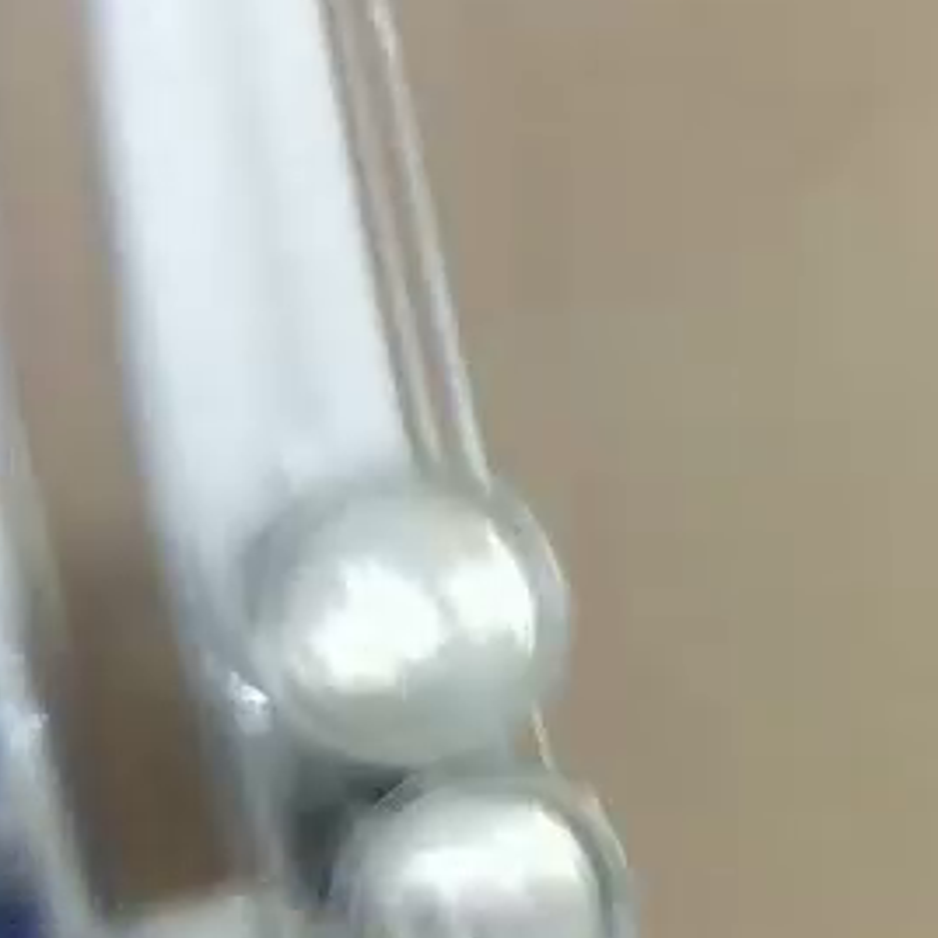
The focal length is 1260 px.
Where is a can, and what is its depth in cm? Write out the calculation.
Position in the image: (481, 887)
Endpoints: (325, 931), (632, 912)
Size in pixels = sqrt((632 - 325)**2 + (931 - 912)**2) = 308 px
True size ~ 5.6 cm
Depth = focal length * true size / size in pixels = 1260 * 5.6 / 308 = 22.9 cm
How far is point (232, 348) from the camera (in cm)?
34.4
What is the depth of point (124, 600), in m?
0.336
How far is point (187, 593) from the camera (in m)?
0.340
